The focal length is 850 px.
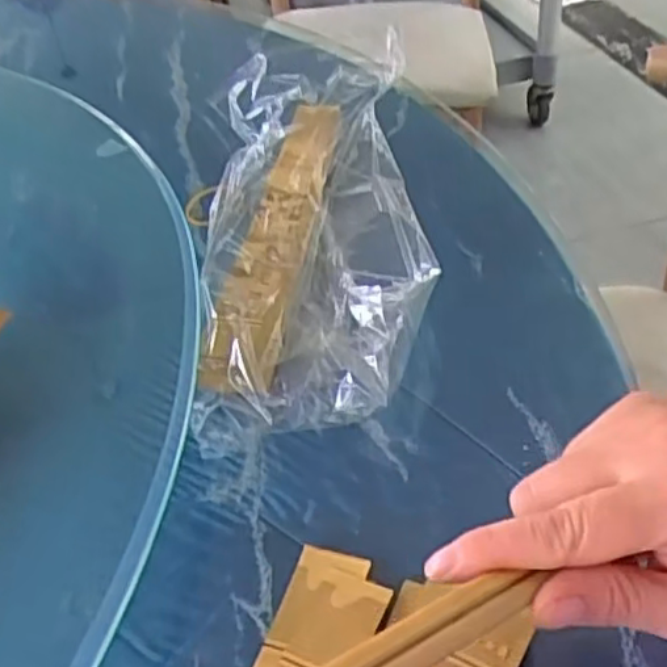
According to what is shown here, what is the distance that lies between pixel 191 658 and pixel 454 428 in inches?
6.53

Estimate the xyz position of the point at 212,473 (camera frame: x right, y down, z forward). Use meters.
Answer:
(-0.060, 0.069, 0.417)

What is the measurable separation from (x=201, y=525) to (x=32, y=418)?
0.412ft

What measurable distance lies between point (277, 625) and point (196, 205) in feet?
1.085

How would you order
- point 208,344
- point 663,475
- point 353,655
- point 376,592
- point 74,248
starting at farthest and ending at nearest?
point 74,248 > point 208,344 > point 376,592 > point 663,475 > point 353,655

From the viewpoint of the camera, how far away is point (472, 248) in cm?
52.8

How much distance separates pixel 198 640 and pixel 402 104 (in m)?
0.445

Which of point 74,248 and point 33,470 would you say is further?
point 74,248

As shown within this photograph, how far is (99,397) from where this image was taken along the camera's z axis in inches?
18.08

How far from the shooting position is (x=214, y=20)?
0.860 metres

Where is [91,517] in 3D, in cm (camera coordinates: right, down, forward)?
(-11.6, 8.8, 40.6)

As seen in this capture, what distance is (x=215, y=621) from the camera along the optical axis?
35.7 centimetres

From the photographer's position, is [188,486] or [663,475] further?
[188,486]

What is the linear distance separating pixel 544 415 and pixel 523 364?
4.3 cm

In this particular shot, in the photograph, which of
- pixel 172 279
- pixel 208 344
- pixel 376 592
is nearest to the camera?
pixel 376 592

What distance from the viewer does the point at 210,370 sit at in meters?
0.437

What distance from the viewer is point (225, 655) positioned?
13.59 inches

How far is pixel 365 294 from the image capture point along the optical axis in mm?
465

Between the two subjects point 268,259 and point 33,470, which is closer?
point 33,470

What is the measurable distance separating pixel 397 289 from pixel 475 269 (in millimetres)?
80

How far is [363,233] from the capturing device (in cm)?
50.9

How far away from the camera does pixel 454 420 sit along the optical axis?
428mm

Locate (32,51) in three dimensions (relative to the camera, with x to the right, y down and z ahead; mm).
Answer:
(-292, -273, 829)
